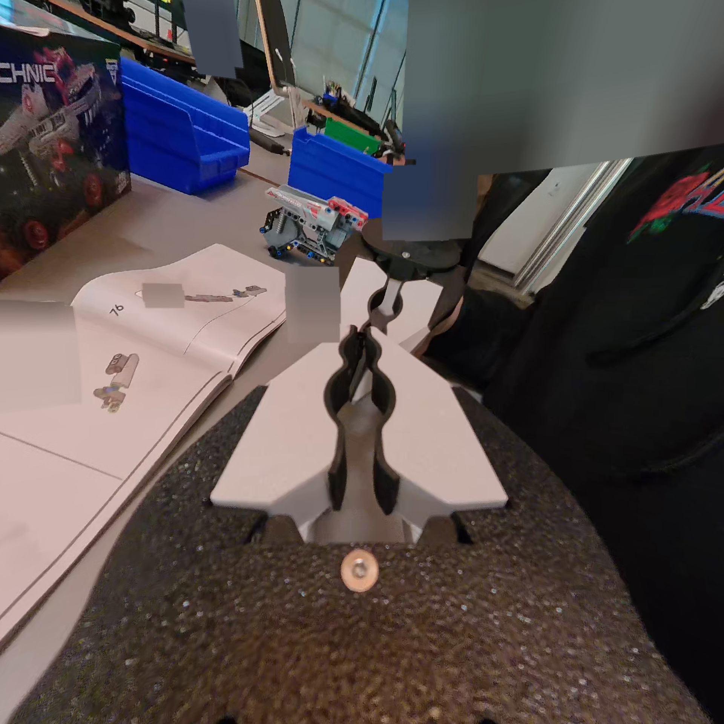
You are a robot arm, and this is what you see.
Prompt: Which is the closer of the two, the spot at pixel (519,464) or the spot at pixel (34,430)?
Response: The spot at pixel (519,464).

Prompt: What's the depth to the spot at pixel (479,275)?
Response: About 357.5 centimetres.

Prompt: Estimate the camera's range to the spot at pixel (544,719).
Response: About 3.7 centimetres.

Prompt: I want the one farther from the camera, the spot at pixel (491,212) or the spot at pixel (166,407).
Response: The spot at pixel (491,212).

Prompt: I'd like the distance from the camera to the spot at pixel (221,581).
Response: About 4.9 centimetres.

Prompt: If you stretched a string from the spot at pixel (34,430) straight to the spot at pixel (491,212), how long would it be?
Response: About 139.3 centimetres.

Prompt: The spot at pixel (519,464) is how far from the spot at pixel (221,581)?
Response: About 6.6 centimetres.

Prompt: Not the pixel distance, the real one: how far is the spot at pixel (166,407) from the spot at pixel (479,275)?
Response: About 385.5 centimetres.

